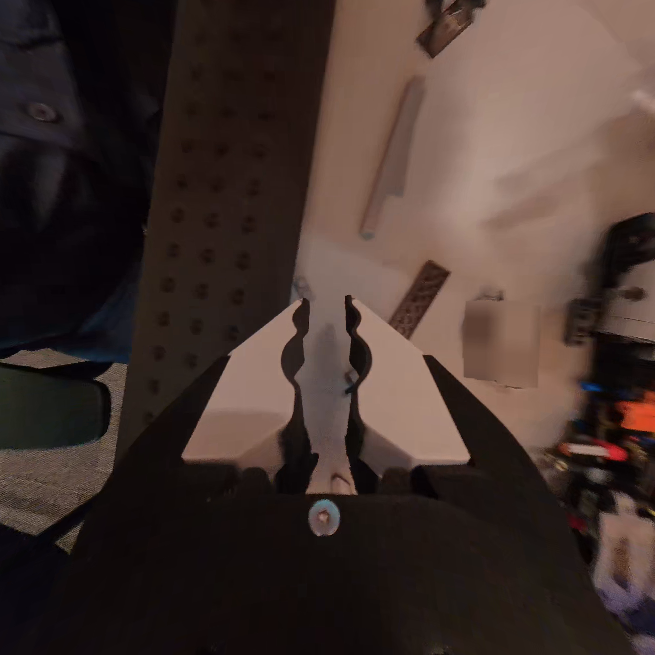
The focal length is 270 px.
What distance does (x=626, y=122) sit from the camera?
170mm

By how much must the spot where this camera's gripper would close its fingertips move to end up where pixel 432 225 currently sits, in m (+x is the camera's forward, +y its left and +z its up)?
(0.027, -0.068, 0.052)

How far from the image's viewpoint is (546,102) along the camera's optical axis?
6.80 inches

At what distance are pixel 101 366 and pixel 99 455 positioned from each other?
0.71 metres

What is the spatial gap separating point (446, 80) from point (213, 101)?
0.15 meters

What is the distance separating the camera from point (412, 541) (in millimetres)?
46

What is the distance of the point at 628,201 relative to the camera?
17.1cm

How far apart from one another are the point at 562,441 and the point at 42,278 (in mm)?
388

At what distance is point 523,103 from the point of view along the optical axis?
0.570 ft

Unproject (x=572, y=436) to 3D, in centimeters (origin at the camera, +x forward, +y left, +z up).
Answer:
(17.7, -15.7, -7.0)

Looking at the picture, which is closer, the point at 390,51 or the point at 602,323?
the point at 602,323

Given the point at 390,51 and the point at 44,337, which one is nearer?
the point at 390,51

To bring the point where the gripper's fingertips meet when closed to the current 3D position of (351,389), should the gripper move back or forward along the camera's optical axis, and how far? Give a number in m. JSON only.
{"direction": "forward", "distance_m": 0.025}

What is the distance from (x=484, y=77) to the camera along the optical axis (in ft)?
0.57

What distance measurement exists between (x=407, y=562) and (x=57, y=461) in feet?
4.55

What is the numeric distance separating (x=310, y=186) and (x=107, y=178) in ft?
0.50

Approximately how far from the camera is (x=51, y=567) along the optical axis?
0.534ft

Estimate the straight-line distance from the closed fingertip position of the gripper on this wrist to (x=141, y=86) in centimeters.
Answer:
26.8

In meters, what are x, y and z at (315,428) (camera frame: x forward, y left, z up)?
(0.187, 0.008, -0.069)

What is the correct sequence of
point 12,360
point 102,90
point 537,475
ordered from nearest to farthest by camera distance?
point 537,475, point 102,90, point 12,360

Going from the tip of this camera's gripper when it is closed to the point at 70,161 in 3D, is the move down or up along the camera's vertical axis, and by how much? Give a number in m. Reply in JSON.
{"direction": "up", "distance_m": 0.092}

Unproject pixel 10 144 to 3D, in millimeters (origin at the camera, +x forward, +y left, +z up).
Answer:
(155, 180, 104)

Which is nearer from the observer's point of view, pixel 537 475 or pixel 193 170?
pixel 537 475

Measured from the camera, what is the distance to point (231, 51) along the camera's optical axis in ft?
0.54

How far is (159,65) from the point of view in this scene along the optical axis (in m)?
0.25

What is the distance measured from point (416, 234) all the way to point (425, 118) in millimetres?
74

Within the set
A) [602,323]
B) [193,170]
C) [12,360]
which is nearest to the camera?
[602,323]
